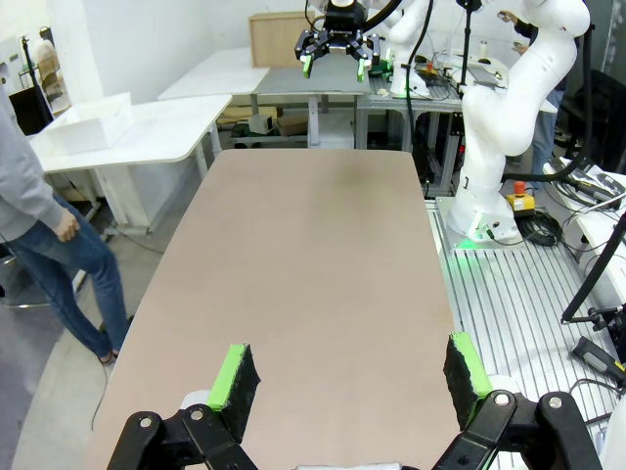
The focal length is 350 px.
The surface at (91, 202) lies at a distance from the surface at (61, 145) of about 1.4 m.
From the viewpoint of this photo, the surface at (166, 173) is 2.4 m away.
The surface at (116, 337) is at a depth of 1.4 m.
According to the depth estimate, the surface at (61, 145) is 1.2 m from the camera.
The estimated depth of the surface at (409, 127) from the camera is 1.9 m.
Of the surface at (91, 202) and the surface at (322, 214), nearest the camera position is the surface at (322, 214).
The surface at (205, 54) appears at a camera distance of 3.0 m.
